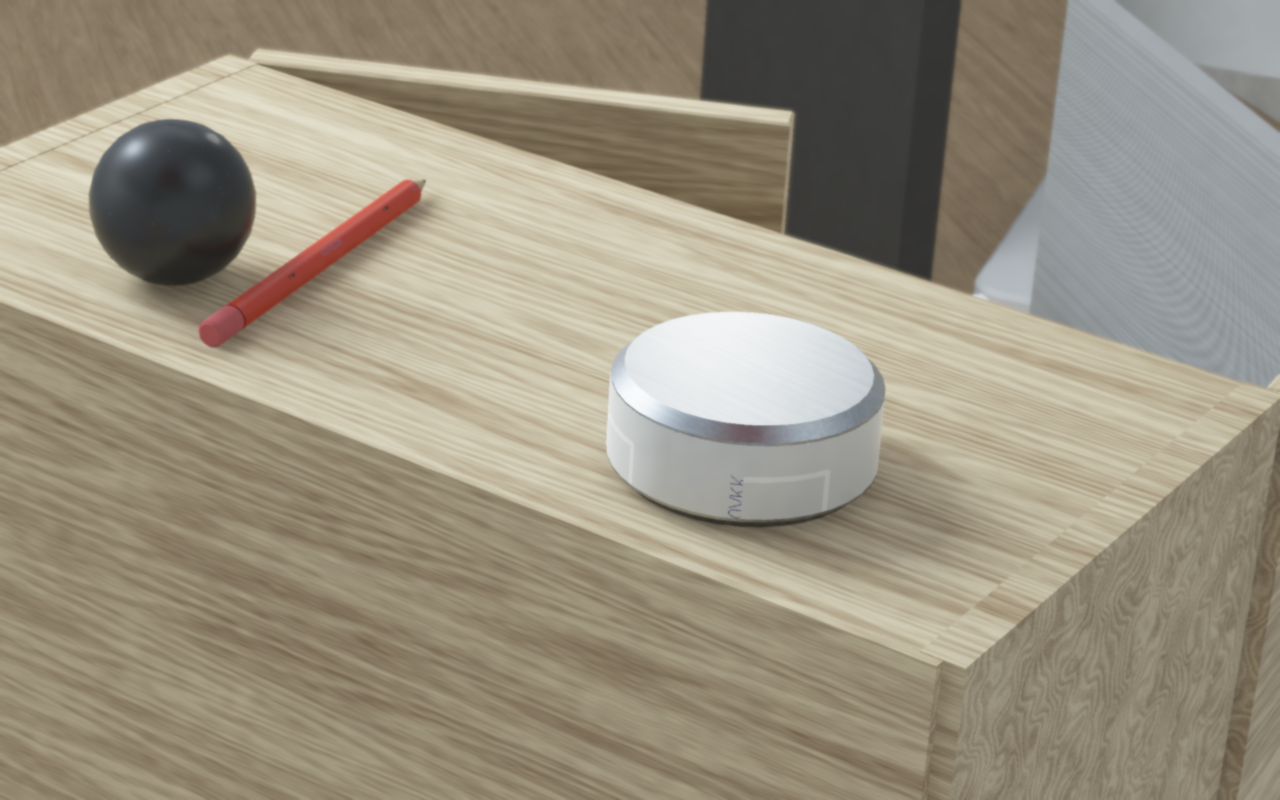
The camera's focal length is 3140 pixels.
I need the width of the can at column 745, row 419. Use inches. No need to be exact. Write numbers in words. Three inches
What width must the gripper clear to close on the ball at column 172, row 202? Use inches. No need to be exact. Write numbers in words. Two inches
